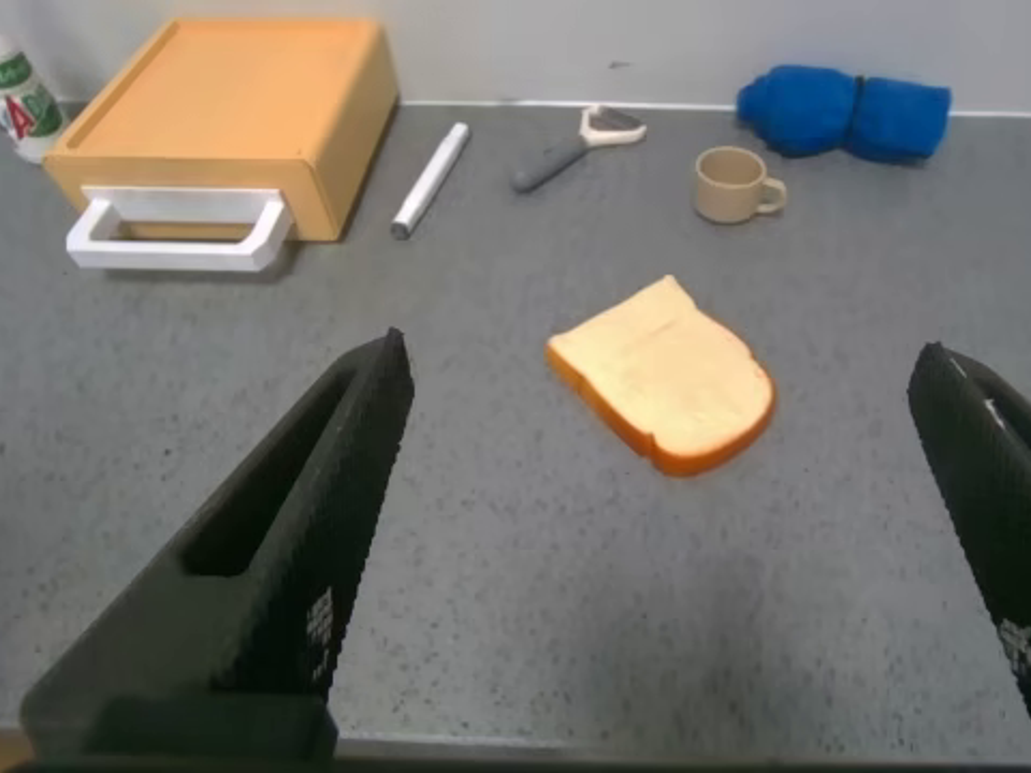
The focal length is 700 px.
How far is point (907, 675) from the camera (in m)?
0.350
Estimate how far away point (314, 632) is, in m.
0.083
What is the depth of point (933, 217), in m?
0.567
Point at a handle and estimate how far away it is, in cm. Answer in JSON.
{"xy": [147, 205], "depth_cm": 51.4}
